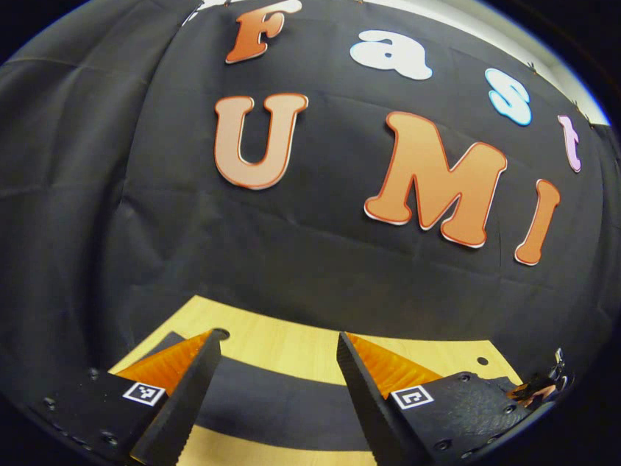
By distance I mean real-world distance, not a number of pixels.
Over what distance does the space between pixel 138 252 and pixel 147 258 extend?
0.040 m

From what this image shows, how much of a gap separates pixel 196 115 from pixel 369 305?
0.774 m

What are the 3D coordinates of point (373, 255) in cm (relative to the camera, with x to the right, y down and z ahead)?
(15.8, 6.4, 57.2)

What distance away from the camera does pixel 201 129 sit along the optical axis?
53.9cm

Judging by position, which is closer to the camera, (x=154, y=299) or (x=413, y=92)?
(x=413, y=92)

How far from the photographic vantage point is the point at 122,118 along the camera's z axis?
1.561 ft

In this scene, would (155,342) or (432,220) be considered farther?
(432,220)

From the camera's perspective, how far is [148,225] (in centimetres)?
61.1

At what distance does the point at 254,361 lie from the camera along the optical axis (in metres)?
0.455

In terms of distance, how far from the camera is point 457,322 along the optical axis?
0.631 metres

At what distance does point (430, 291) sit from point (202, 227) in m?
0.698

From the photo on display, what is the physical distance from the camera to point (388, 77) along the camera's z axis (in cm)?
43.7

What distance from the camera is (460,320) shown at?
0.624 meters

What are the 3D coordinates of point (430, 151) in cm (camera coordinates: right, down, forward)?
(29.1, -21.8, 47.8)

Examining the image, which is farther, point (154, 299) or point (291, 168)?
point (154, 299)

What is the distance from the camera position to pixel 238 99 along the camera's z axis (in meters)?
0.496

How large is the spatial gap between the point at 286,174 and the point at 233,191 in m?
0.153

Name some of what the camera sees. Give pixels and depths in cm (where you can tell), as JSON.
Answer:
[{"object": "jeans", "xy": [268, 408], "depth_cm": 32.0}, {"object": "hanging black cloth wall", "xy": [54, 223]}]
